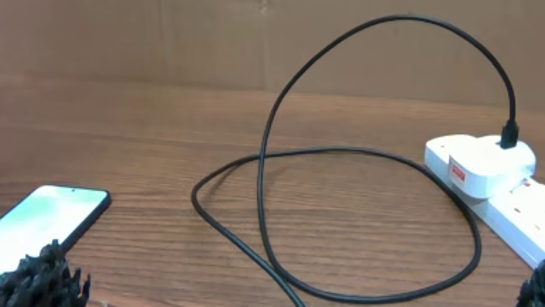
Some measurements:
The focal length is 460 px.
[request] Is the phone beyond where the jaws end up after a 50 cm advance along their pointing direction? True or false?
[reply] False
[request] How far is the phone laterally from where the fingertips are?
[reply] Left by 22.2 cm
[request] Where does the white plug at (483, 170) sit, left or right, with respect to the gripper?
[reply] Right
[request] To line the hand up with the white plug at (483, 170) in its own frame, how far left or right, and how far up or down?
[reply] Right by 13.8 cm; down by 12.8 cm
